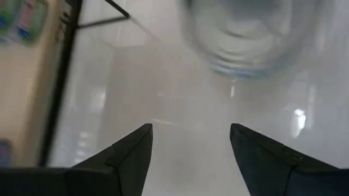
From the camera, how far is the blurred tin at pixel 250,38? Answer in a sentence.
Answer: The depth is 0.265 m.
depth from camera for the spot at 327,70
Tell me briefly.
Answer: 0.215 m or so.
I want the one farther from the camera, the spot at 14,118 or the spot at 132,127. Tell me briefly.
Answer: The spot at 132,127, I'd say.
